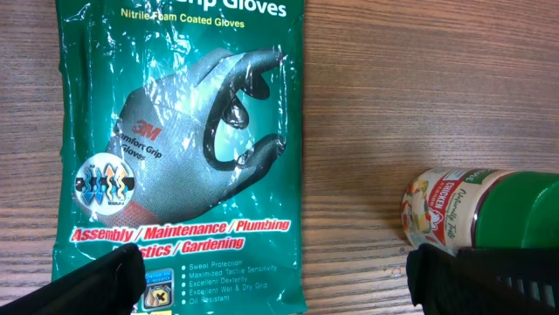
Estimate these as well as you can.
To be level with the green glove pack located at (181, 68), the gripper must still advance 8.8 centimeters.
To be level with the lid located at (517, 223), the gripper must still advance 3.3 centimeters.
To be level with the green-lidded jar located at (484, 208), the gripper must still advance 4.7 centimeters.
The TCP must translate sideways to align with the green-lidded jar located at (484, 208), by 10.5 centimeters right.
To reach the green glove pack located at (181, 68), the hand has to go left.
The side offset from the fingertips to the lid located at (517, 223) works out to 11.0 centimeters right.
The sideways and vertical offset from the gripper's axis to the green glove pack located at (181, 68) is 5.3 centimeters left and 4.8 centimeters up.
